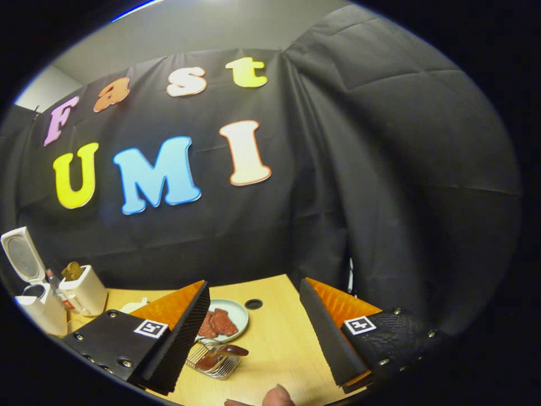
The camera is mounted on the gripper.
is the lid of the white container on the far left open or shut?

the lid is open, tilted up.

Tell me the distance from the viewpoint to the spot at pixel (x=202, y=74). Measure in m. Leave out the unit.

0.658

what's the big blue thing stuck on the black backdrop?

a letter m

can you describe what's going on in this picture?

a two-jawed gripper is held over a light wooden table, seen through a fisheye lens. there's a plate with reddish food on it, a wire-like utensil with a brown handle, and some white containers off to the left. behind it all hangs a black cloth with colourful letters on it.

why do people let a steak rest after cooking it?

so it keeps more of its juices

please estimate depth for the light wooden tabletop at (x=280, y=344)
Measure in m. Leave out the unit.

0.293

